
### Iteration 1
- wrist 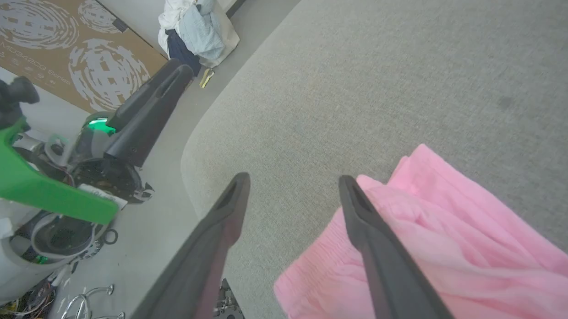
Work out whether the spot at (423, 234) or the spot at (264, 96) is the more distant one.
spot at (264, 96)

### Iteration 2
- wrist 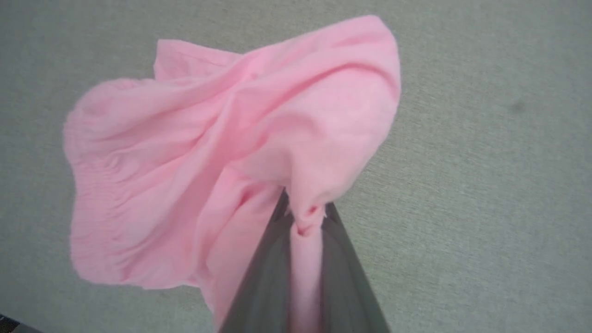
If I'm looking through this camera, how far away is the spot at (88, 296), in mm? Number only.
160
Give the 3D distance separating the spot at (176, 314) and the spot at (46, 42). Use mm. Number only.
247
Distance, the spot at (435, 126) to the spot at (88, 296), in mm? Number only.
288
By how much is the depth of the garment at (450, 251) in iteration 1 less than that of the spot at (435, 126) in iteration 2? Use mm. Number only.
30
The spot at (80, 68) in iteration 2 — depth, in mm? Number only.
176
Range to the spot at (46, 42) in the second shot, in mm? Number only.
181
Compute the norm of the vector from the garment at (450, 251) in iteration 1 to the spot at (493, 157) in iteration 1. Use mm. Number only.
72
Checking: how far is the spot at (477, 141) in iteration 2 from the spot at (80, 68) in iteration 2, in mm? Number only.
319
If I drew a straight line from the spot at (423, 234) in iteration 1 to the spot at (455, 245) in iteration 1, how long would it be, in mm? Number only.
18
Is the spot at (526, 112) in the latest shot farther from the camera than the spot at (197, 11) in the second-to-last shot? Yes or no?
No.
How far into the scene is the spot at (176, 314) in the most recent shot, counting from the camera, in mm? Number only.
157
